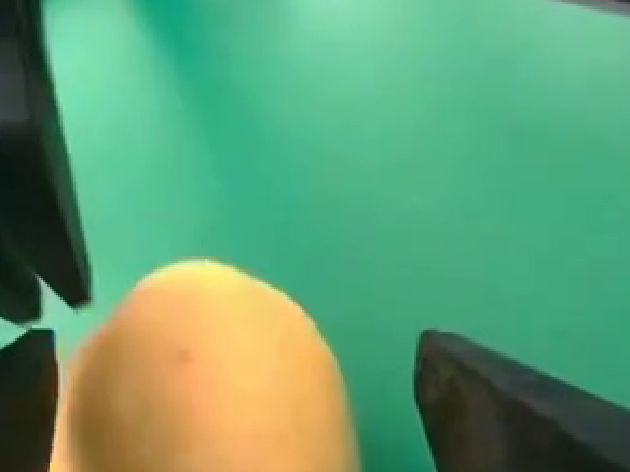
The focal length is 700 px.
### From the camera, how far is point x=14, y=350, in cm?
About 9.0 cm.

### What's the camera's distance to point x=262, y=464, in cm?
About 10.9 cm.

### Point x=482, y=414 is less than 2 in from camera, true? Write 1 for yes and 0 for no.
0

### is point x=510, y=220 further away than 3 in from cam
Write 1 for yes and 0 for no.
1

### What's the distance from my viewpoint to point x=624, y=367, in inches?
About 5.9 in.

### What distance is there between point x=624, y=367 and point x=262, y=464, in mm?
About 80 mm.

